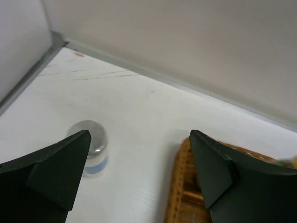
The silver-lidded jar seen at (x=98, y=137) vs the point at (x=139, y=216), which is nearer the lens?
the silver-lidded jar seen at (x=98, y=137)
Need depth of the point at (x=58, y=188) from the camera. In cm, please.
9.7 centimetres
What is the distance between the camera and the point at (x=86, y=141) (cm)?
14.3 centimetres
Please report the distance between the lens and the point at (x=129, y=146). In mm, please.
426 millimetres
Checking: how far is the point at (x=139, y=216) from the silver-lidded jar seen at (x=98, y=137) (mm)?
198 millimetres
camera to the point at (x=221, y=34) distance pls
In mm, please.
403 millimetres
